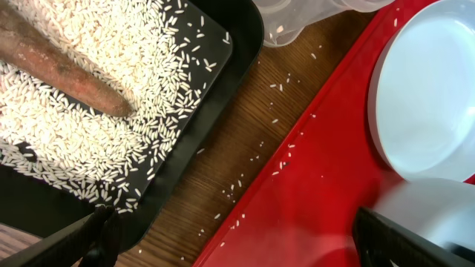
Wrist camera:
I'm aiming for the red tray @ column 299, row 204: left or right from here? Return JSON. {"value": "right"}
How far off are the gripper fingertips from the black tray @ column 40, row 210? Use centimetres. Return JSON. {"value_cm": 13.9}
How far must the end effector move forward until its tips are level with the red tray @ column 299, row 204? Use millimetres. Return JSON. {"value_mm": 105}
